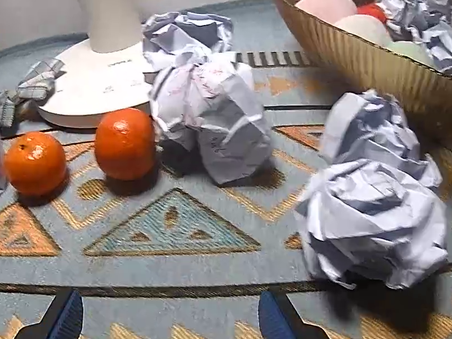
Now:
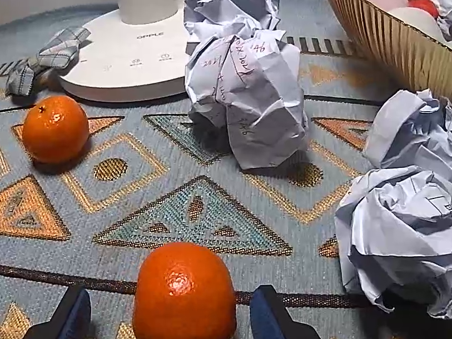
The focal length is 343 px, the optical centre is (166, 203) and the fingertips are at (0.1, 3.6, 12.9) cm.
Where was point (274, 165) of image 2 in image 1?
[247, 175]
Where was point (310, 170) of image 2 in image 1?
[272, 174]
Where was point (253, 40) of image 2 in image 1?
[210, 65]
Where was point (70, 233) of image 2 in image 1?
[61, 249]
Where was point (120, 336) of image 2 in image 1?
[113, 334]
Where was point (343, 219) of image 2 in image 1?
[301, 212]
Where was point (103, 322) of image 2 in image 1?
[96, 323]
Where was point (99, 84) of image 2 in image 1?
[76, 112]
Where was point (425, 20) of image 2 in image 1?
[370, 25]
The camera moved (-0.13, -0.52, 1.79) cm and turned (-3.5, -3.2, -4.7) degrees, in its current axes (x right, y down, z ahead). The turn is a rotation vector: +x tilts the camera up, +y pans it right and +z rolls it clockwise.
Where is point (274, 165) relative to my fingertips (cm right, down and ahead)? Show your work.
Same point in image 1: (247, 175)
Lens distortion: too large to triangulate
Estimated depth ≈ 16.2 cm
Right of the camera ≈ 5.3 cm
Down from the camera ≈ -1.9 cm
From the fingertips = (right, down, depth) - fingertips = (5.3, -1.9, 16.2) - (0.1, 3.6, 12.9) = (5.2, -5.5, 3.3) cm
Between the fingers? no
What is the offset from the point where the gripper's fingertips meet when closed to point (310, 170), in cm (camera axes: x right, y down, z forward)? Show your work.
Same point in image 1: (272, 174)
Lens distortion: too large to triangulate
Estimated depth ≈ 15.8 cm
Right of the camera ≈ 7.1 cm
Down from the camera ≈ -1.6 cm
From the fingertips = (right, down, depth) - fingertips = (7.1, -1.6, 15.8) - (0.1, 3.6, 12.9) = (7.0, -5.2, 2.9) cm
Between the fingers? no
